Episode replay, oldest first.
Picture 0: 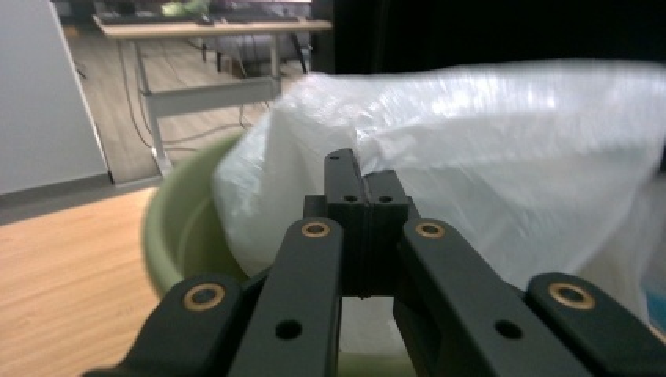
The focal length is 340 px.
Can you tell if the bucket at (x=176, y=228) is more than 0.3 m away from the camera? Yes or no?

no

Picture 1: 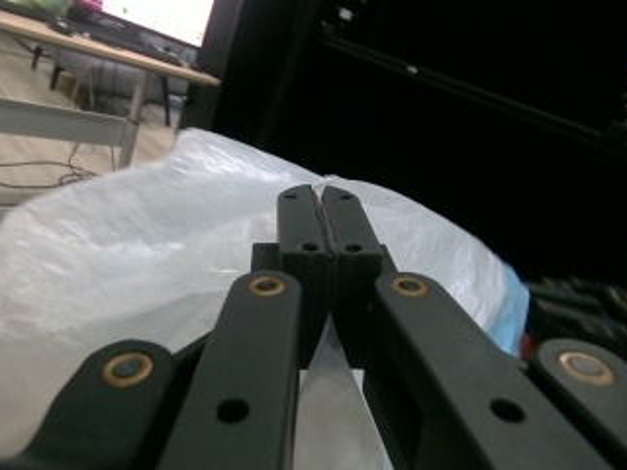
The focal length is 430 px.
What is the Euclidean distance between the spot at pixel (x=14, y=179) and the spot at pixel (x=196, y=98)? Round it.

The straight-line distance between the spot at pixel (x=14, y=179) and the spot at pixel (x=196, y=98) is 0.9 m.

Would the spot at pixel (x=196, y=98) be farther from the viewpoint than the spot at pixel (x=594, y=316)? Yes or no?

yes

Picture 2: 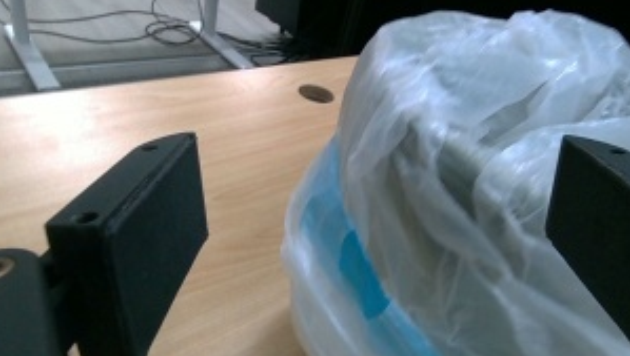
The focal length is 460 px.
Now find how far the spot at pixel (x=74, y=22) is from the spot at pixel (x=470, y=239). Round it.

The segment joining the spot at pixel (x=470, y=239) and the spot at pixel (x=74, y=22) has a length of 2.3 m.

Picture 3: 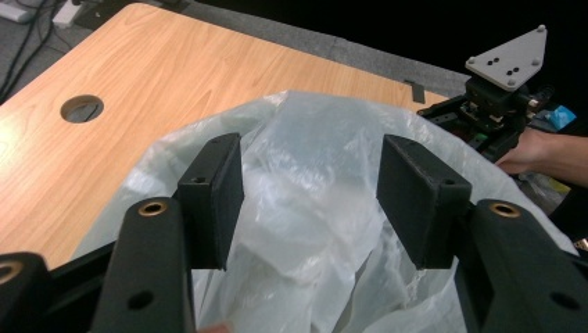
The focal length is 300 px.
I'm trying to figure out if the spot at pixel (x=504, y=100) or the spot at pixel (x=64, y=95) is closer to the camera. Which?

Comparing the spot at pixel (x=504, y=100) and the spot at pixel (x=64, y=95), the smaller distance from the camera belongs to the spot at pixel (x=504, y=100).

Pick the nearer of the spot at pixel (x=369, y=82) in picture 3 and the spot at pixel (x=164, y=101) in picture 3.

In the comparison between the spot at pixel (x=369, y=82) in picture 3 and the spot at pixel (x=164, y=101) in picture 3, the closer to the camera is the spot at pixel (x=164, y=101) in picture 3.

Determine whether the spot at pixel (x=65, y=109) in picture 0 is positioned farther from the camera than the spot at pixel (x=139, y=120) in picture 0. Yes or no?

no

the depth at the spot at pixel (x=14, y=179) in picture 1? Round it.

The spot at pixel (x=14, y=179) in picture 1 has a depth from the camera of 1.9 m.

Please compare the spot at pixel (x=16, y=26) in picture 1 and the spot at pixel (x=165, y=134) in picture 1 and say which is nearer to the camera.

Of the spot at pixel (x=16, y=26) in picture 1 and the spot at pixel (x=165, y=134) in picture 1, nearest the camera position is the spot at pixel (x=16, y=26) in picture 1.

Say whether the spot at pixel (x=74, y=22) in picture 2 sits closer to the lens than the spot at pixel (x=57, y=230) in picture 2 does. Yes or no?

no

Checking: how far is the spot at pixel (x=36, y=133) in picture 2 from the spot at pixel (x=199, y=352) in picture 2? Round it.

Between the spot at pixel (x=36, y=133) in picture 2 and the spot at pixel (x=199, y=352) in picture 2, the distance is 0.3 m.

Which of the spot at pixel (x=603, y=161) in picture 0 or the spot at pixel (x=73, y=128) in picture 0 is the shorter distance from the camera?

The spot at pixel (x=603, y=161) in picture 0 and the spot at pixel (x=73, y=128) in picture 0 differ in depth, and the closer of them is the spot at pixel (x=603, y=161) in picture 0.

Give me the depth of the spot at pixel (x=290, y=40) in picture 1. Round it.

The camera sees the spot at pixel (x=290, y=40) in picture 1 at a depth of 1.6 m.

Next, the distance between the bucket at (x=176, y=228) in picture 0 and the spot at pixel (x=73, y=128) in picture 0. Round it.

A straight line from the bucket at (x=176, y=228) in picture 0 to the spot at pixel (x=73, y=128) in picture 0 would be 1.7 m long.

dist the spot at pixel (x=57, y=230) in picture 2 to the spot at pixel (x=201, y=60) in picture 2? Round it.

The vector from the spot at pixel (x=57, y=230) in picture 2 to the spot at pixel (x=201, y=60) in picture 2 has a length of 2.0 m.

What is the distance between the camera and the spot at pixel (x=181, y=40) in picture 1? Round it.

Seen from the camera, the spot at pixel (x=181, y=40) in picture 1 lies at a depth of 1.8 m.

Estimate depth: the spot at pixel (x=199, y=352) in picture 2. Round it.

The estimated depth of the spot at pixel (x=199, y=352) in picture 2 from the camera is 0.3 m.

